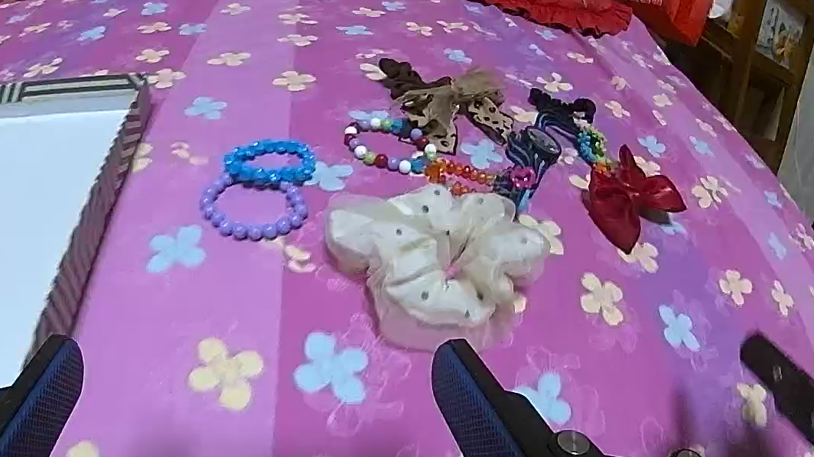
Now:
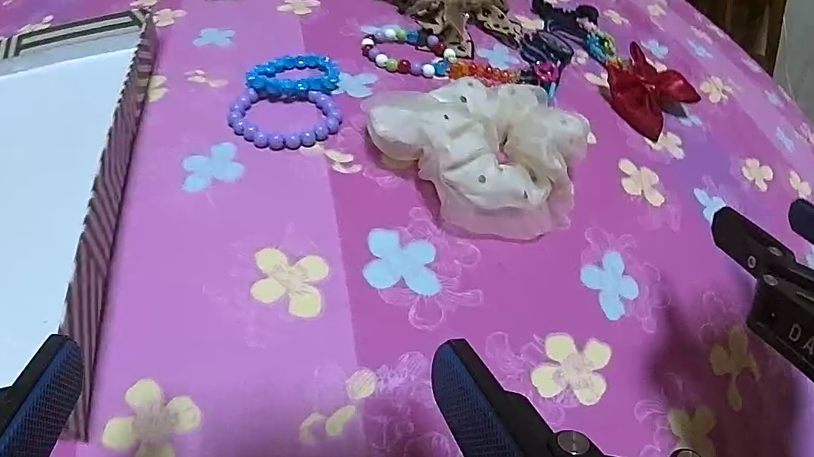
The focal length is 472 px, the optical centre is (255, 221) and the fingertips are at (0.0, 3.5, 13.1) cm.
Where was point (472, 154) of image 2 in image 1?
[419, 270]
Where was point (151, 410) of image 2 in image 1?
out of view
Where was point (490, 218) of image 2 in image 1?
[429, 332]
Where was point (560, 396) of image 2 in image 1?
out of view
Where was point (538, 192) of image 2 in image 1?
[481, 311]
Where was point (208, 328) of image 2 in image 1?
[146, 406]
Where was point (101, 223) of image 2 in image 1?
[65, 299]
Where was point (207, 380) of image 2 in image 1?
[138, 451]
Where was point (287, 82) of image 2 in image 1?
[260, 171]
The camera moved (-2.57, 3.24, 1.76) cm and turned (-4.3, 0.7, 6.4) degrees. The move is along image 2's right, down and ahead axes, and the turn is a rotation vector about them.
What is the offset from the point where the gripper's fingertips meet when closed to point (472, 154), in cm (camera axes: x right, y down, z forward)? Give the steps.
Same point in image 1: (419, 270)
Lens distortion: too large to triangulate
Estimated depth ≈ 21.5 cm
Right of the camera ≈ 10.8 cm
Down from the camera ≈ -3.4 cm
Offset = (right, down, depth) - fingertips = (10.8, -3.4, 21.5) - (0.0, 3.5, 13.1) = (10.8, -6.9, 8.4) cm
Between the fingers? no
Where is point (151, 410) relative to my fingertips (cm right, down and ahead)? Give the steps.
Same point in image 1: out of view, so can't triangulate
Estimated depth ≈ 17.7 cm
Right of the camera ≈ -4.2 cm
Down from the camera ≈ 7.6 cm
Offset = (right, down, depth) - fingertips = (-4.2, 7.6, 17.7) - (0.0, 3.5, 13.1) = (-4.2, 4.1, 4.6) cm
Between the fingers? no
